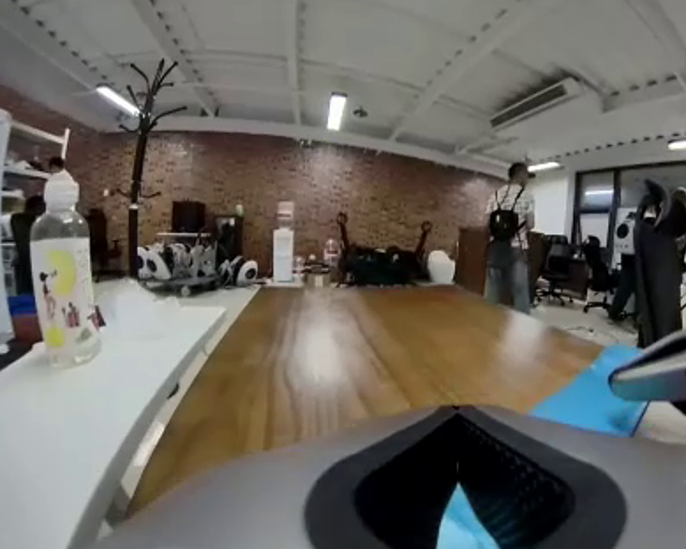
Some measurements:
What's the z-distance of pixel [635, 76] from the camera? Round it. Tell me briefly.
Pixel [635, 76] is at a depth of 1.17 m.

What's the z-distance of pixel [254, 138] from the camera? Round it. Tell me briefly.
Pixel [254, 138] is at a depth of 4.34 m.

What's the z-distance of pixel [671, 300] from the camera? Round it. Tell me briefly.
Pixel [671, 300] is at a depth of 0.38 m.

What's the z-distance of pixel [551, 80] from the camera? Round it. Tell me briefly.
Pixel [551, 80] is at a depth of 1.91 m.

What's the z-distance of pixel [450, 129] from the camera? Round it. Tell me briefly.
Pixel [450, 129] is at a depth of 3.79 m.

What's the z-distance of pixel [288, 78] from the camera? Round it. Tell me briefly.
Pixel [288, 78] is at a depth of 3.19 m.

